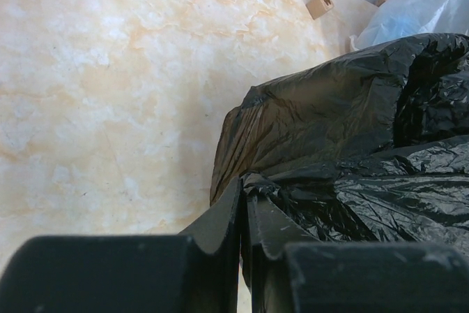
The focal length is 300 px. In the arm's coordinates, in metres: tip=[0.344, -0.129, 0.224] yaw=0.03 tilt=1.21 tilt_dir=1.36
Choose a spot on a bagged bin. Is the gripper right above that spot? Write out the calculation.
Bagged bin: pixel (380, 141)
Where the gripper would land: (140, 208)
Gap right in the picture ~ 0.076 m
Gap up in the picture ~ 0.027 m
Picture right, in the arm's axes = (cos(yaw), sin(yaw)) = (cos(0.03), sin(0.03)) = (1.000, 0.030)
Picture up, in the arm's axes = (-sin(yaw), cos(yaw)) = (-0.030, 1.000)
Move = gap right * picture right + gap up * picture up = 0.076 * (1.000, 0.030) + 0.027 * (-0.030, 1.000) = (0.075, 0.029) m
New position = tip + move = (0.344, -0.129) + (0.075, 0.029) = (0.419, -0.100) m
Length of the move = sqrt(0.075**2 + 0.029**2) = 0.080 m
Lined up (within 0.02 m)? 0.080 >= 0.02, so no
